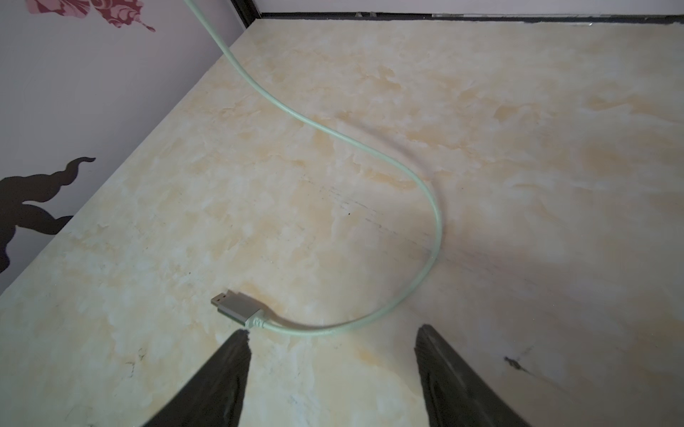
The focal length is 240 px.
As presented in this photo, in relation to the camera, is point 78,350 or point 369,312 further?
point 78,350

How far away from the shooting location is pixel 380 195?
21.4cm

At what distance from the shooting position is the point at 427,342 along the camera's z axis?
8.5 cm

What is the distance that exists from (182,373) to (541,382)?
0.828 feet

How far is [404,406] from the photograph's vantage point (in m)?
0.14

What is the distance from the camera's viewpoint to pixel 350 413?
0.500ft

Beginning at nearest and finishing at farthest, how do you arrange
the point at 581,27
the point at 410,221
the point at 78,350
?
the point at 410,221, the point at 581,27, the point at 78,350

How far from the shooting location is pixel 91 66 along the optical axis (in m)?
0.38

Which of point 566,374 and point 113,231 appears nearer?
point 566,374

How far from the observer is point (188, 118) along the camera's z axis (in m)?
0.39

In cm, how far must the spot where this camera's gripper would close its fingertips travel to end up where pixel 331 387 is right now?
9.5

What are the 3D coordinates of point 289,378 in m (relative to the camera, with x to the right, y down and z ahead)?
(-0.031, 0.119, 0.172)

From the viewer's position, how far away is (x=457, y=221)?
0.18 meters

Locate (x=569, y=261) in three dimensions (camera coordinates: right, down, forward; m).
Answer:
(0.149, 0.035, 0.151)

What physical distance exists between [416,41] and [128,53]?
463 millimetres

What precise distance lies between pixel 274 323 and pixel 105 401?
169mm

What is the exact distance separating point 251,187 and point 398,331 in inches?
7.86

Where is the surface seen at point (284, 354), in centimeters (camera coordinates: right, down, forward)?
(-3.6, 10.8, 18.1)

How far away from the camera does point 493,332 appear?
0.15m

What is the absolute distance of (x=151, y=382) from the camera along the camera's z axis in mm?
205

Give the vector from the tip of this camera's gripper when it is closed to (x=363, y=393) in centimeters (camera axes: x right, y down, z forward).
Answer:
(2.2, 6.5, 6.0)

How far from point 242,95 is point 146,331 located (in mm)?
303

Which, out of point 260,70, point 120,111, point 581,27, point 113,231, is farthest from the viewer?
point 120,111

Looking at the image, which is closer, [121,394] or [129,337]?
[121,394]

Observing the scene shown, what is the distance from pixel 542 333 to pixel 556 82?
196 mm

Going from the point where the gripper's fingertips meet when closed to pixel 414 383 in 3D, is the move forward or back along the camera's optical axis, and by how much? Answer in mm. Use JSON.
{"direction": "forward", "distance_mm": 54}

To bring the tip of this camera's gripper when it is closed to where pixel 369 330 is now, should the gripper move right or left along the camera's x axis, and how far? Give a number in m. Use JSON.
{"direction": "right", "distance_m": 0.028}
